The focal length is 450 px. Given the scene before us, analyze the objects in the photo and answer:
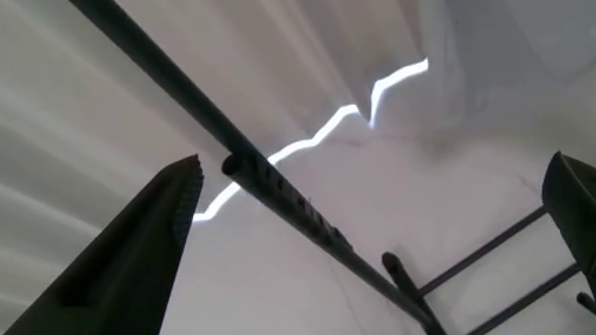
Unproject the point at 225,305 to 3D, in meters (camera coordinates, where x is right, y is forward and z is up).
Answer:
(-0.195, 1.226, -0.379)

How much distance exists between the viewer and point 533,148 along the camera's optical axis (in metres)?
1.034

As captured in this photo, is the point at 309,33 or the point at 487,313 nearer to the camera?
the point at 487,313

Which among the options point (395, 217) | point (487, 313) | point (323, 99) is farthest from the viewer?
point (323, 99)

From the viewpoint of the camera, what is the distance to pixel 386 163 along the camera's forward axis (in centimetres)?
120.3

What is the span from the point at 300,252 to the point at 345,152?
1.038ft

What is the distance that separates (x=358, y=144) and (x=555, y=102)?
0.524 m

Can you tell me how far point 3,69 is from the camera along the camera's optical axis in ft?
3.046

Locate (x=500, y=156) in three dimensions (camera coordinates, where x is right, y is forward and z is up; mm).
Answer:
(501, 1064, 27)

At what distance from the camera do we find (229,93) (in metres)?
1.177

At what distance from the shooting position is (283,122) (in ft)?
4.312

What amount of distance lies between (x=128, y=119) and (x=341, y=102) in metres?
0.580

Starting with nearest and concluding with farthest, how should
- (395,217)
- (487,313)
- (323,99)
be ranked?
(487,313) < (395,217) < (323,99)

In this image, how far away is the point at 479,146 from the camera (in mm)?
1102

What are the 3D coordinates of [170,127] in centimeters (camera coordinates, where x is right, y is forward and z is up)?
(-31.3, 113.7, 9.8)

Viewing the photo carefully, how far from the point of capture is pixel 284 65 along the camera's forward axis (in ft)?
3.864

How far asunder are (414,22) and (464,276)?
0.687m

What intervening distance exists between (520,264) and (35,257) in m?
1.228

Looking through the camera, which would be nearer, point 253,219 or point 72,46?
point 72,46

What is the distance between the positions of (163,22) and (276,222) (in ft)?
1.964

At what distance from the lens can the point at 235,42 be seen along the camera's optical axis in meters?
1.081

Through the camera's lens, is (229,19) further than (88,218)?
No

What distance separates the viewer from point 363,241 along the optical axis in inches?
44.30
